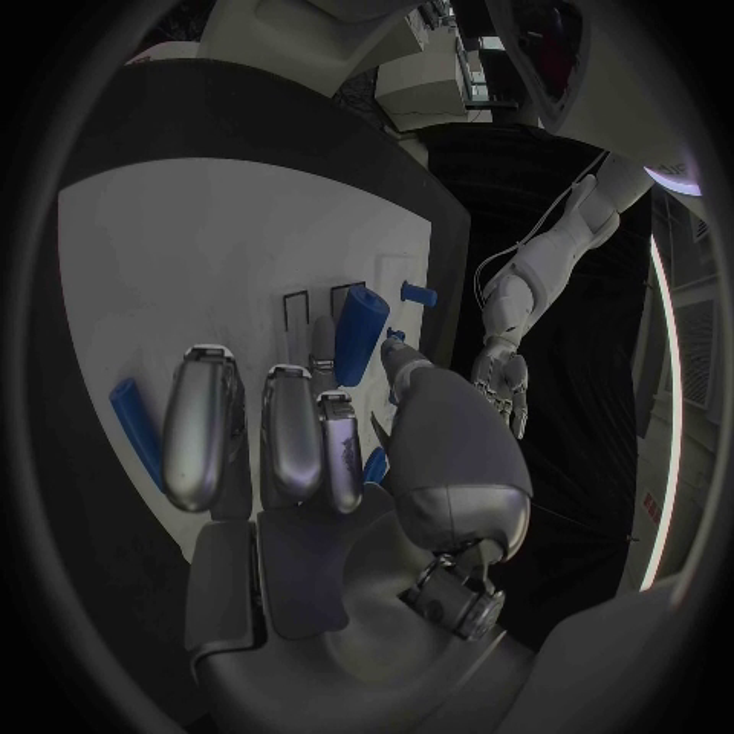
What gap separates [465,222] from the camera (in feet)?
1.538

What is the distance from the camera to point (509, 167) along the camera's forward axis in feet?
2.565

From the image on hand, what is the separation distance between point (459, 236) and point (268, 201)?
1.602 ft

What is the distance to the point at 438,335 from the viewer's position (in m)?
0.452

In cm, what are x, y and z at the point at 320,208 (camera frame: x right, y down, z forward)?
(-2.9, -8.9, 12.8)

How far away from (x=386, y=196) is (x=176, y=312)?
19.6 cm

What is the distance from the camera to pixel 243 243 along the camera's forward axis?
0.095 meters

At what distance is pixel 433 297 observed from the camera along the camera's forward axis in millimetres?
223

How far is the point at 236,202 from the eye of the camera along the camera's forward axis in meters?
0.084

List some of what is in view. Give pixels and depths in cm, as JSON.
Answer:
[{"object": "board", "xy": [199, 230], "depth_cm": 7.4}]

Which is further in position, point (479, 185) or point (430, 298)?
point (479, 185)

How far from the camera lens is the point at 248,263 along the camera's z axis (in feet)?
0.328

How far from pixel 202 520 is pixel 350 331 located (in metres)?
0.153

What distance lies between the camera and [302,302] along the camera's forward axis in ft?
0.445

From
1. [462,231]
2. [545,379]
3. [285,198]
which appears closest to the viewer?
[285,198]

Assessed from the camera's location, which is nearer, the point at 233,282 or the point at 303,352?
the point at 233,282

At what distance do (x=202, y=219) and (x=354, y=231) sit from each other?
11.7cm

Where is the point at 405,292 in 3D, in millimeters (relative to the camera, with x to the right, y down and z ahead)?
(54, -71, 241)
